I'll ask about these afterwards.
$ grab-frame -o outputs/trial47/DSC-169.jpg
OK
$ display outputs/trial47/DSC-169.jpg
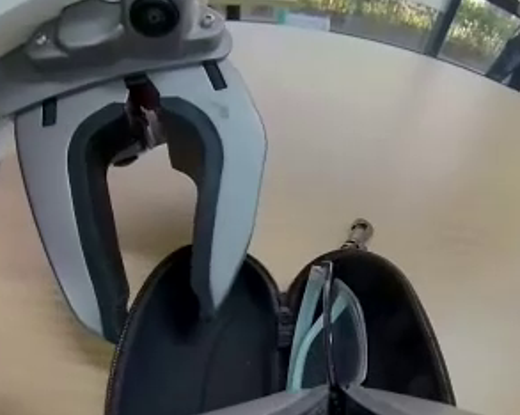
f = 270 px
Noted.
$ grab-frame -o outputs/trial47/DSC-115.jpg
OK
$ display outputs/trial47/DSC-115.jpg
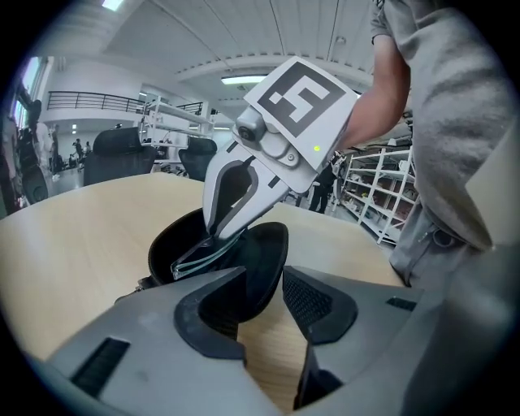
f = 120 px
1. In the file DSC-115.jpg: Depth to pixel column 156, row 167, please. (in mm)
Roughly 2113 millimeters.
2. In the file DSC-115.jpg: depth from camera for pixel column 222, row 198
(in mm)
Roughly 153 millimeters.
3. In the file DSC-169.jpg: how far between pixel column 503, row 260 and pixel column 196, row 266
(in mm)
Roughly 250 millimeters.
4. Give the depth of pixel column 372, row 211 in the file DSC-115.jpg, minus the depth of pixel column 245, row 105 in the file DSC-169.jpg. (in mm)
2547 millimeters.
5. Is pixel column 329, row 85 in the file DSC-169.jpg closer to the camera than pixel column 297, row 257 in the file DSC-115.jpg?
No.
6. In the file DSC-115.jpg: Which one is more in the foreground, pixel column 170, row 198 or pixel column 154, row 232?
Pixel column 154, row 232.
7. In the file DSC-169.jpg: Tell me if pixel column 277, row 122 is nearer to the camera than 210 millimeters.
No.
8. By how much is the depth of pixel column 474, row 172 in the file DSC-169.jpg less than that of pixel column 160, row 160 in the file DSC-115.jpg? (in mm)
1913 millimeters.
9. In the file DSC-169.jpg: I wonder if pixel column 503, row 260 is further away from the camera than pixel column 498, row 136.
No.
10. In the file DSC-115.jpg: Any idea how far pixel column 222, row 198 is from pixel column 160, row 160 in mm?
Roughly 3155 millimeters.
